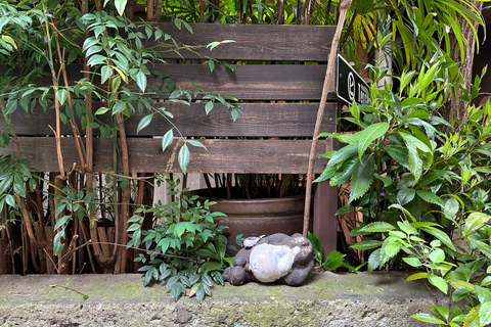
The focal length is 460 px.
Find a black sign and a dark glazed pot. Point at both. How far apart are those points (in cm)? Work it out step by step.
Black sign: at (350, 84), depth: about 146.5 cm
Dark glazed pot: at (259, 216), depth: about 152.6 cm
Gap in the image plane: about 51.3 cm
Depth gap = 152.6 - 146.5 = 6.1 cm
Total distance = sqrt(gap in the image plane^2 + depth gap^2) = sqrt(51.3^2 + 6.1^2) = 51.7 cm
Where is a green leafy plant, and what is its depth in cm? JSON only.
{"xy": [181, 245], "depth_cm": 149.7}
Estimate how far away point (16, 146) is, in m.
1.409
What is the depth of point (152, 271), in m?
1.409
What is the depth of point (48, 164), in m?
1.461
